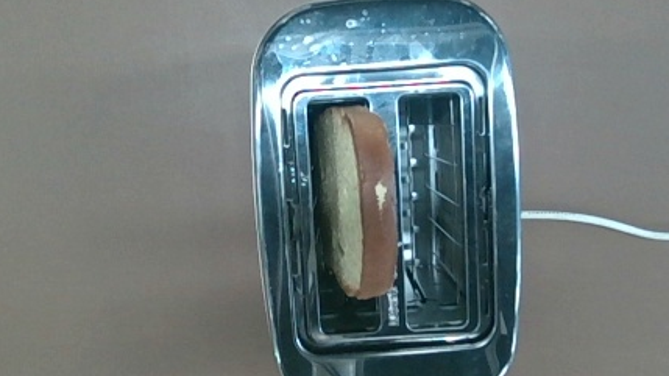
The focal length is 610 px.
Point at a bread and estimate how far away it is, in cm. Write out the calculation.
Pixel: (356, 164)
Endpoints: (351, 107), (363, 298)
Size in pixels = √((363 − 351)² + (298 − 107)²) = 191 px
Physical size ≈ 10.2 cm
Distance from the camera = focal length × physical size / size in pixels = 610 × 10.2 / 191 = 32.6 cm
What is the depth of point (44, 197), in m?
0.537
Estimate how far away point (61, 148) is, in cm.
53.2
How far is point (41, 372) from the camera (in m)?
0.556
